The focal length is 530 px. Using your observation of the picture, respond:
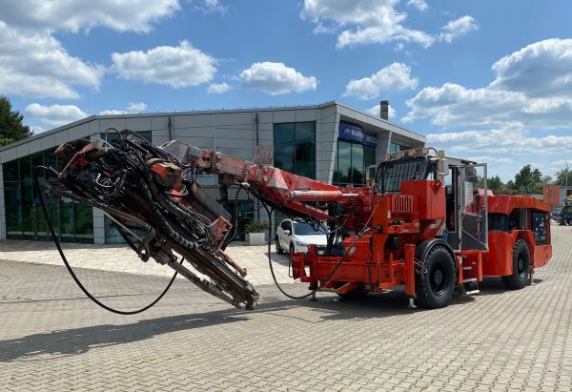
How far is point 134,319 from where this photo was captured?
8828 mm

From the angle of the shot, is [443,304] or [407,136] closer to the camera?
[443,304]

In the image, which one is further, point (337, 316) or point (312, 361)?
point (337, 316)

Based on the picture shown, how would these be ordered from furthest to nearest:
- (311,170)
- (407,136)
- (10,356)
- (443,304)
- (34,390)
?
(407,136)
(311,170)
(443,304)
(10,356)
(34,390)

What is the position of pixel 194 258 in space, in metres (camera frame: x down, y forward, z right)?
(0.92, 7.81, -1.34)

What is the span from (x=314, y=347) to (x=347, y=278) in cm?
308

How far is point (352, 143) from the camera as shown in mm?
28266

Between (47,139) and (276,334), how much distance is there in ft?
77.5

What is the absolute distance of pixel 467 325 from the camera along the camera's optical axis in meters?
7.86

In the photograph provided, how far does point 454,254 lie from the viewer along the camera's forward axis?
996cm

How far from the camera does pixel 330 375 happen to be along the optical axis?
5.40 m

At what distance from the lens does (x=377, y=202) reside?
9234 millimetres

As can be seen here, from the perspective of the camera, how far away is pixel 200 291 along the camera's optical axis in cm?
1244

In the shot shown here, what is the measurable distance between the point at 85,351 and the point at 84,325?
6.40ft

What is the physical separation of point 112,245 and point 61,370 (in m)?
20.4

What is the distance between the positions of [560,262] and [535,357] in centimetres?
1346

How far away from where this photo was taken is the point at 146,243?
717cm

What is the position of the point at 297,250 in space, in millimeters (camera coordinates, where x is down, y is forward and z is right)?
(1784, 17469, 391)

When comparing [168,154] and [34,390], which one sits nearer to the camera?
[34,390]

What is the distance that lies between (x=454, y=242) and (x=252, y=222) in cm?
1530

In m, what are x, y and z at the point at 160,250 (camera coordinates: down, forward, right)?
(0.77, 7.50, -1.77)

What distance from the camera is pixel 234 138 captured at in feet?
84.5

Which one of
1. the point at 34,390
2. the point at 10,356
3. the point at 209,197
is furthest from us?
the point at 209,197
